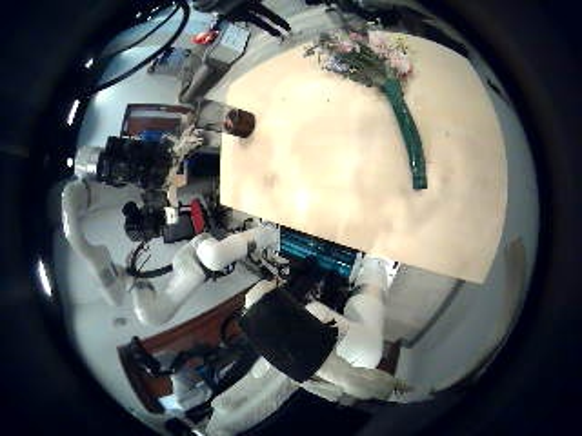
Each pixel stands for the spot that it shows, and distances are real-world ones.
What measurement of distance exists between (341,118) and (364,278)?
0.441m

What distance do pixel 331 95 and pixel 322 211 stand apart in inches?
14.13

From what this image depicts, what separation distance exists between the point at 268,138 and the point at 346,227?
42.5 centimetres

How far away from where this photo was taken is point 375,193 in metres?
0.308

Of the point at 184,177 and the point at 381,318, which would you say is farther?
the point at 184,177

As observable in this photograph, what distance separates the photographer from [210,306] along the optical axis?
125.2 cm

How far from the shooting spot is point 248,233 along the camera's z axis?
529 mm

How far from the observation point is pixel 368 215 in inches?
12.93

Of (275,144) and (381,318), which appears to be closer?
(381,318)

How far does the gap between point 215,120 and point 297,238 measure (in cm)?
55.6

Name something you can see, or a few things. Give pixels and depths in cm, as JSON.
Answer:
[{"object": "table", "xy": [346, 146], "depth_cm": 32.7}]

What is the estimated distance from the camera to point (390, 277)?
32.5cm

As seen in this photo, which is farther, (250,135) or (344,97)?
(250,135)

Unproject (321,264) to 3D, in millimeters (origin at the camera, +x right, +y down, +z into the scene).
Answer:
(132, 189, 502)

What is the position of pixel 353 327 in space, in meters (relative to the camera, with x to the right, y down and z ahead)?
(0.116, 0.195, 0.178)

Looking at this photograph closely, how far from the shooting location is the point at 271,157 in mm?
490

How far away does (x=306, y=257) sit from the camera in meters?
0.537

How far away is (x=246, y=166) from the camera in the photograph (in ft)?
1.927
